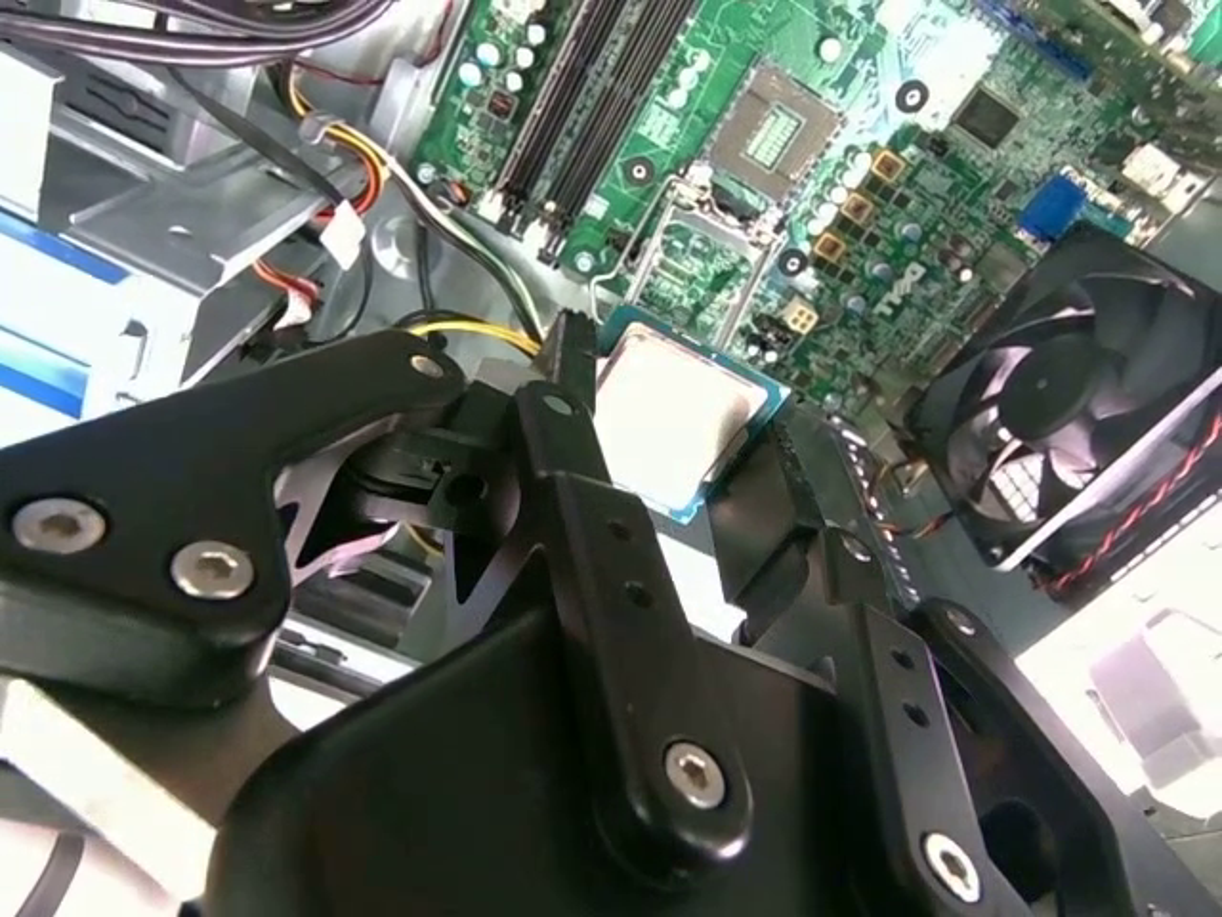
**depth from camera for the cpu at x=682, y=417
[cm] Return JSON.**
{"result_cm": 14.7}

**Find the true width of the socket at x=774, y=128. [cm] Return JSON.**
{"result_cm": 3.9}

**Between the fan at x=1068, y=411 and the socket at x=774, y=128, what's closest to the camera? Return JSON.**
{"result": "fan"}

